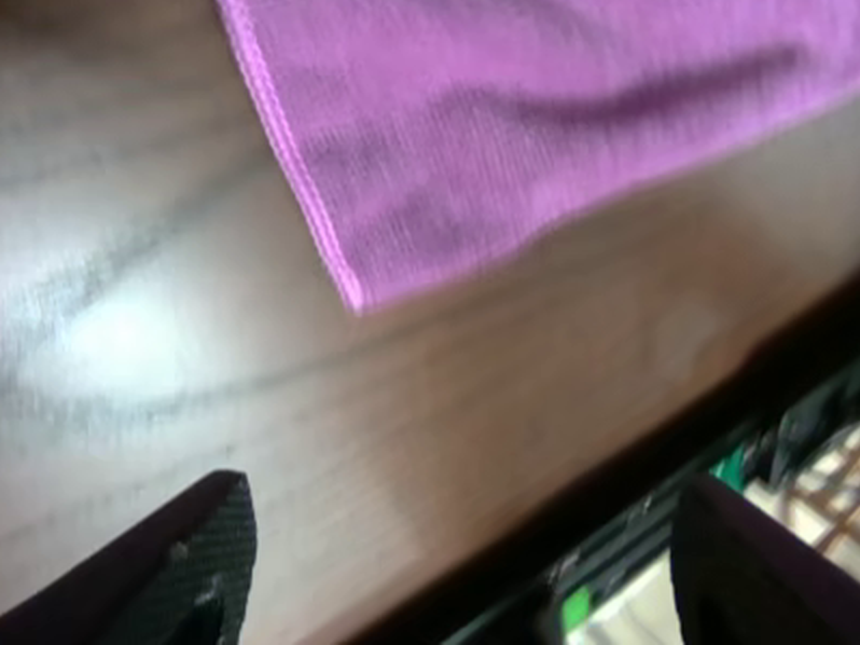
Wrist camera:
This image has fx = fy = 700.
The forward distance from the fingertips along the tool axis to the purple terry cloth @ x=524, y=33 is 5 inches.
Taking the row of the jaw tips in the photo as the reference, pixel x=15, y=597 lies below it.
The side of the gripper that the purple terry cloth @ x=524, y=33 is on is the right.
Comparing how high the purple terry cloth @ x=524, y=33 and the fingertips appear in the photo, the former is higher.
